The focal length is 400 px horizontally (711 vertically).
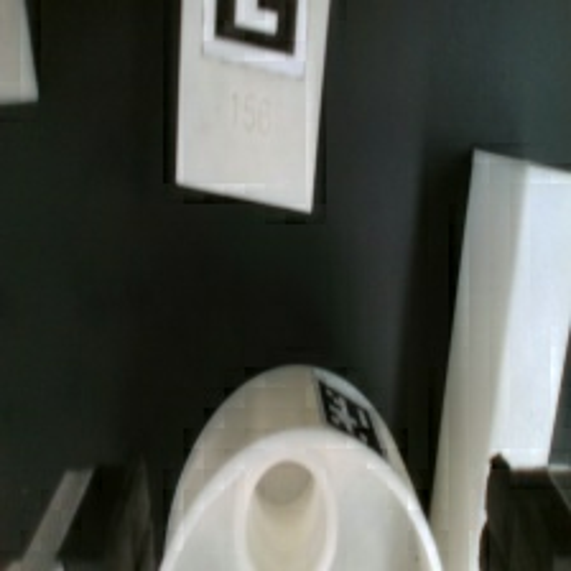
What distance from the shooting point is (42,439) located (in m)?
0.146

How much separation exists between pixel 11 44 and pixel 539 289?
166 millimetres

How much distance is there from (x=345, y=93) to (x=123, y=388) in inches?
3.86

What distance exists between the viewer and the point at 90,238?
13.7cm

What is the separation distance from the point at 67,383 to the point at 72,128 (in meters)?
0.050

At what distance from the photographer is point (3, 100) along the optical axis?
129mm

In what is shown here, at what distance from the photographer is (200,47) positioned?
100 millimetres

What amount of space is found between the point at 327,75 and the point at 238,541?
0.096 m

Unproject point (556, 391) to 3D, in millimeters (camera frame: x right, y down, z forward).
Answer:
(82, 19, 124)

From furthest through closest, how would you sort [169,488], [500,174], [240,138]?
1. [169,488]
2. [500,174]
3. [240,138]

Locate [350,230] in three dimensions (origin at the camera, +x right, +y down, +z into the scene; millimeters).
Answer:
(22, -10, 144)

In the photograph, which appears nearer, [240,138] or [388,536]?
[240,138]

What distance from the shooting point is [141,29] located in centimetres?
12.9

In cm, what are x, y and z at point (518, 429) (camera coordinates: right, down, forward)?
(7.1, 2.6, 12.6)

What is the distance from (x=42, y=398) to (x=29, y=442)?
1.1 cm

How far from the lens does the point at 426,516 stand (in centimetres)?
16.3

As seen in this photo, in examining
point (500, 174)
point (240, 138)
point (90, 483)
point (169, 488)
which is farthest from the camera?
point (169, 488)

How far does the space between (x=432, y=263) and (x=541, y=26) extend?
0.059 metres

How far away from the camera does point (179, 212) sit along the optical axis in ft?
0.454

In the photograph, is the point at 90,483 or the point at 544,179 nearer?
the point at 90,483

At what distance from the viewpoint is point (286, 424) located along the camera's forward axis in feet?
0.407

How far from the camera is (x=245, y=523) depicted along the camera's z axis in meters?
0.141

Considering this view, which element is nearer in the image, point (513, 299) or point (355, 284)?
point (513, 299)
